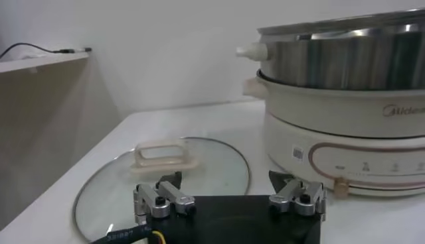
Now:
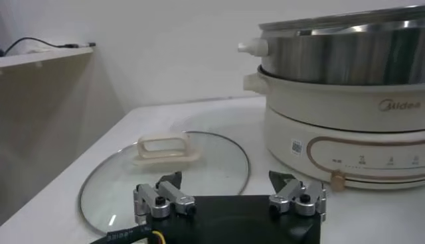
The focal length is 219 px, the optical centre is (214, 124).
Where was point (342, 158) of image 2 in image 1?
[346, 164]
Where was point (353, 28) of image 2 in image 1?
[354, 32]
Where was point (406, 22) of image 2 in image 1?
[408, 26]
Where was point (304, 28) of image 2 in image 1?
[304, 33]
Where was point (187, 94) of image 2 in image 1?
[185, 99]
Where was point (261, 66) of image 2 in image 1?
[260, 71]
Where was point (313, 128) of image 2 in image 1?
[314, 134]
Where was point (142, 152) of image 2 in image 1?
[139, 159]
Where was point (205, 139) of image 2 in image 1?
[204, 145]
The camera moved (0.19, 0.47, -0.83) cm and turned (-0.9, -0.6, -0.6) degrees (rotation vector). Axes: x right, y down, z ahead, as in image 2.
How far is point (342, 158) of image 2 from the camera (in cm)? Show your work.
Same point in image 1: (346, 164)
Lens distortion: small
Corrected for the turn = (346, 164) rotated by (0.9, 0.6, 0.6) degrees = (348, 162)
Disparity in x = 348 − 342 = 6 px, too small to triangulate
Depth by eye ≈ 27.5 cm
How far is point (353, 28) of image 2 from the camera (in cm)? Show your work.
Same point in image 1: (354, 32)
Lens distortion: small
Corrected for the turn = (354, 32) rotated by (0.9, 0.6, 0.6) degrees = (359, 29)
Disparity in x = 359 − 353 = 6 px, too small to triangulate
Depth by eye ≈ 22.0 cm
